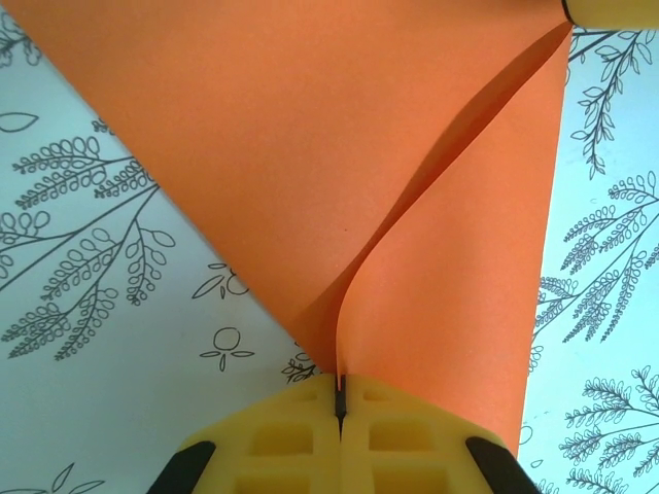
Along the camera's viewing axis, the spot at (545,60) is 96mm out.
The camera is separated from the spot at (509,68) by 94mm.
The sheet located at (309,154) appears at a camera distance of 86mm.
